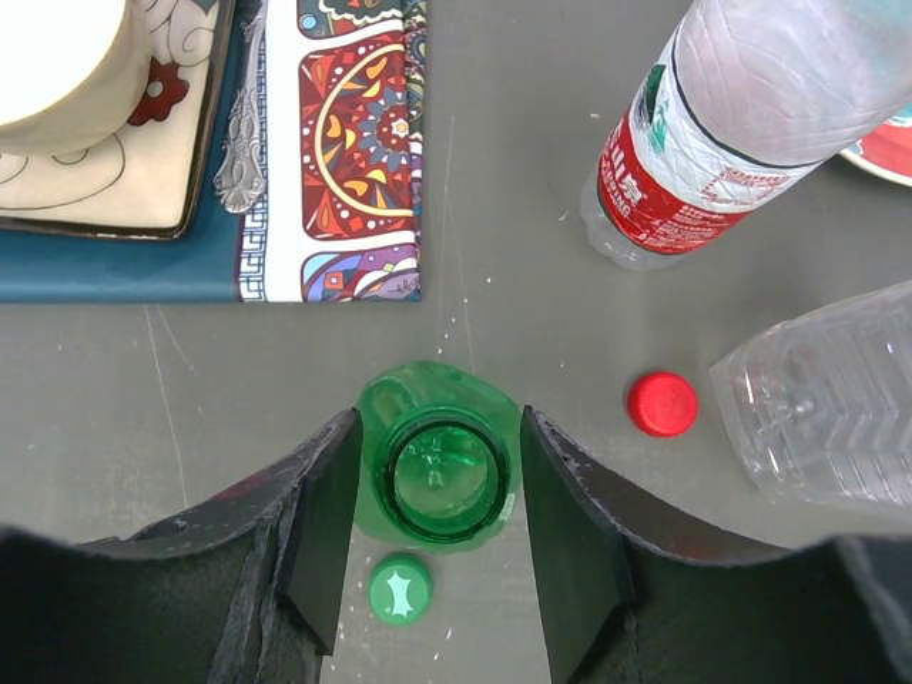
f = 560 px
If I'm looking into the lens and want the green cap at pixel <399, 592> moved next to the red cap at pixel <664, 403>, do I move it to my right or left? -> left
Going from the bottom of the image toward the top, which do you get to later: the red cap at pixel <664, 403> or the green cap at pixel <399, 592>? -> the red cap
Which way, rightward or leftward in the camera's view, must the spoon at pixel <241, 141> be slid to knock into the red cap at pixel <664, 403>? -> rightward
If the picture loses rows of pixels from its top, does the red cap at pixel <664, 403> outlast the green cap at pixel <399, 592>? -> no
